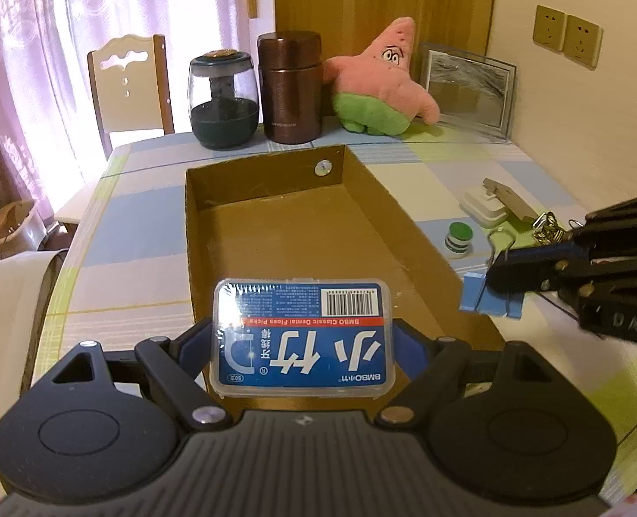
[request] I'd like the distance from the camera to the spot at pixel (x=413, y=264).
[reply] 32.0cm.
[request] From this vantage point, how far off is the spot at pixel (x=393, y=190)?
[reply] 45.2cm.
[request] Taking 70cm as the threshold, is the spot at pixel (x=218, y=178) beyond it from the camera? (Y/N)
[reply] N.
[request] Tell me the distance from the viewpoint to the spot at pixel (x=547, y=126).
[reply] 49.7cm.
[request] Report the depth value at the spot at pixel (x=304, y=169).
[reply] 42.0cm.
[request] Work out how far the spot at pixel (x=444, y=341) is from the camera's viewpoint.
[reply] 10.7cm.
